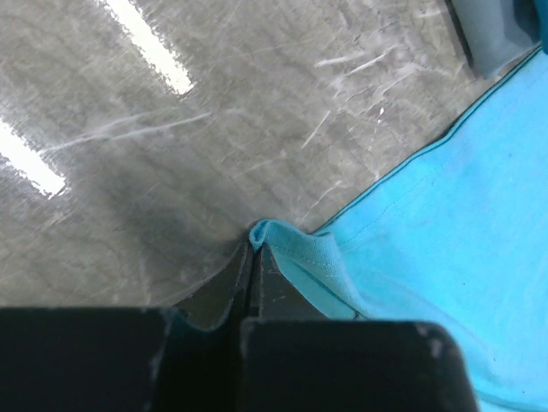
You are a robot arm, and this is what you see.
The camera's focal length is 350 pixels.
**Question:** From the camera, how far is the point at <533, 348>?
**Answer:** I'd say 26 cm.

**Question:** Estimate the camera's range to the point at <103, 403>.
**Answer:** I'd estimate 3 cm.

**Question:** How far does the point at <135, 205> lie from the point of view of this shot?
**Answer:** 13 cm.

